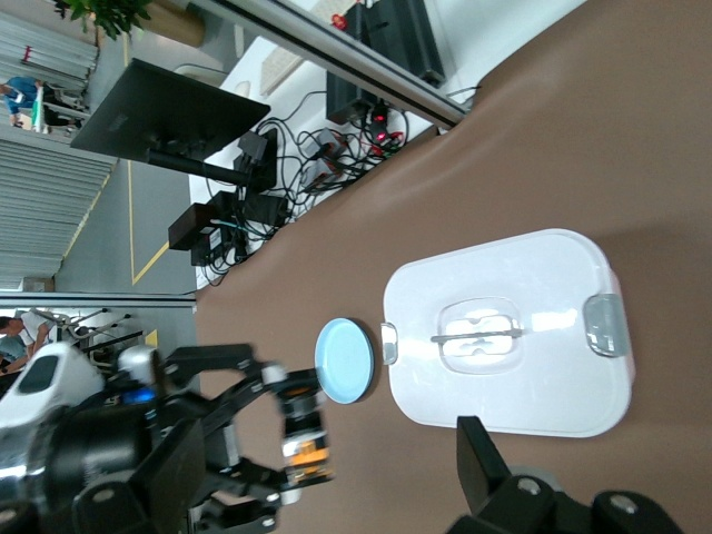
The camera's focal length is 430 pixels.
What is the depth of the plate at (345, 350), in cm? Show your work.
True span: about 18.1 cm
Edges: (344, 318), (344, 403)
Span in the image = 403 - 318 = 85 px
Depth = focal length * true span / span in the image = 430 * 18.1 / 85 = 91.6 cm
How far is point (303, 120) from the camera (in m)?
1.16
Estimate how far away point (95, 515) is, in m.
0.10
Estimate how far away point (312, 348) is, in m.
1.04
